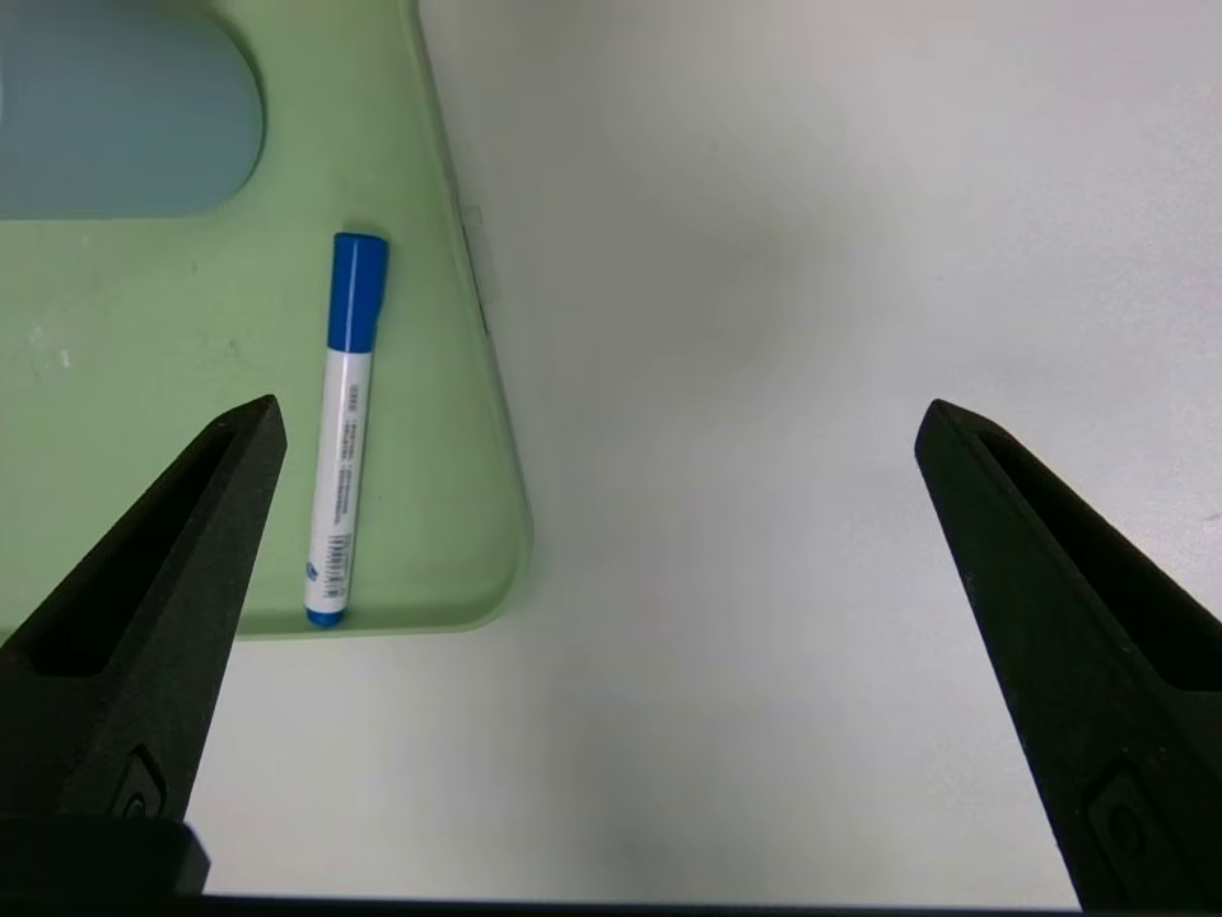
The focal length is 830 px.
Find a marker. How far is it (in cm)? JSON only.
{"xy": [358, 250], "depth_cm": 26.7}
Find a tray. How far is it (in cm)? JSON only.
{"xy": [13, 354], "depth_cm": 36.0}
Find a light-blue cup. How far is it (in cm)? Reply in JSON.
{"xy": [18, 110], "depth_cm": 19.3}
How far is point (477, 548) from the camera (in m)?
0.29
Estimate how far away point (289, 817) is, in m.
0.37
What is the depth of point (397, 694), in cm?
32.7
